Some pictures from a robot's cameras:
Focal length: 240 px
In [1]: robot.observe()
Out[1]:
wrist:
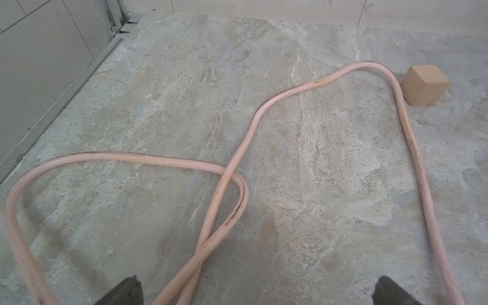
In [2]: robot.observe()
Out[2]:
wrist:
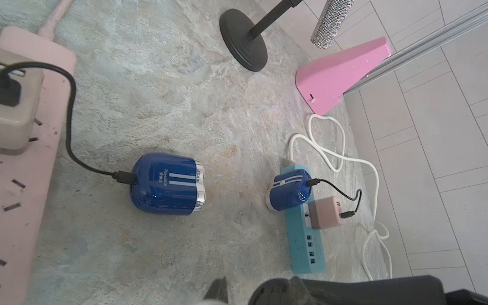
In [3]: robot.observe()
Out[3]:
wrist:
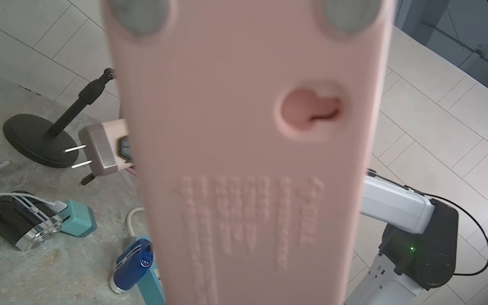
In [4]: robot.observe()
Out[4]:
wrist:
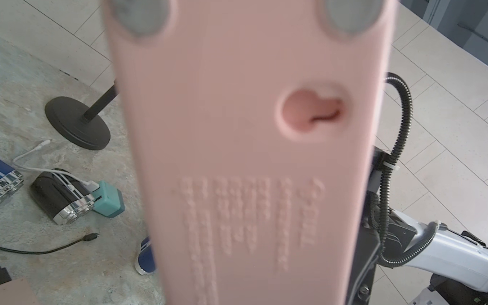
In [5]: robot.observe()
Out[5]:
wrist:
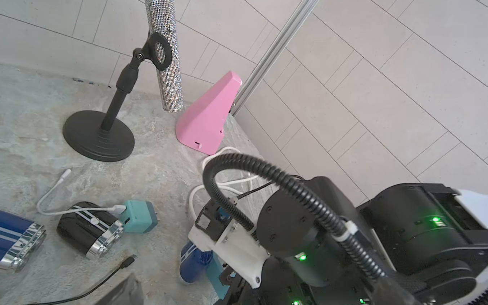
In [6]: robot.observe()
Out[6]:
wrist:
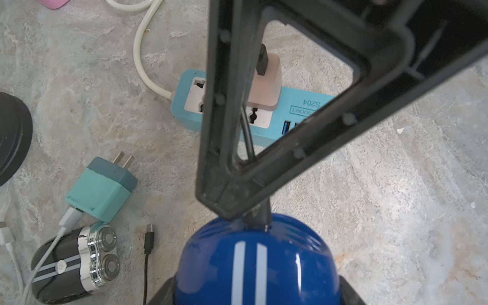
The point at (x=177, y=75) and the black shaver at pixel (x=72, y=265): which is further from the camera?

the point at (x=177, y=75)

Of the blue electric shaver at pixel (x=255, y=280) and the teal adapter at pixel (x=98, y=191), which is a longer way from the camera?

the teal adapter

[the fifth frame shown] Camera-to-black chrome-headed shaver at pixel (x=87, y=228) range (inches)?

approx. 13.1 in

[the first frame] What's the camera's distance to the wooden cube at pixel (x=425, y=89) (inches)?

approx. 9.2 in

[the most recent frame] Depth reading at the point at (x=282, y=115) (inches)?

approx. 8.3 in

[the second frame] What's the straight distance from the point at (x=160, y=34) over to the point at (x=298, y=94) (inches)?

approx. 14.4 in

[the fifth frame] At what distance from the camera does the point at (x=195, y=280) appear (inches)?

approx. 15.3 in

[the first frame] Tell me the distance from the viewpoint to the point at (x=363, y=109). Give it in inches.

approx. 9.6 in

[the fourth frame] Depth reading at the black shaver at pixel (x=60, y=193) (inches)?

approx. 13.0 in

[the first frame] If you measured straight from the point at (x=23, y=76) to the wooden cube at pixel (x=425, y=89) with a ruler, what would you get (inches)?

approx. 16.5 in

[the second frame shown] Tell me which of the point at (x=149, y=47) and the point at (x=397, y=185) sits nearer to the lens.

the point at (x=149, y=47)

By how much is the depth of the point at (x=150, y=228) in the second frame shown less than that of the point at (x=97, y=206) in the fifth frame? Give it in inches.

4.9 in

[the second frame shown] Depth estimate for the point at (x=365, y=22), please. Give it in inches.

approx. 27.1 in

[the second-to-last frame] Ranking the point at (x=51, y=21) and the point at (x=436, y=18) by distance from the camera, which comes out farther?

the point at (x=436, y=18)

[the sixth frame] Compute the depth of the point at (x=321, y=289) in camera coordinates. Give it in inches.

approx. 2.7 in

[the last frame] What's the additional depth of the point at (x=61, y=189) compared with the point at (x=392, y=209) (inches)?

approx. 2.0 in

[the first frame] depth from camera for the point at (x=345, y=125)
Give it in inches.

approx. 9.1 in

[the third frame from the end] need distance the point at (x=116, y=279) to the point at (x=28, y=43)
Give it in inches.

approx. 18.9 in

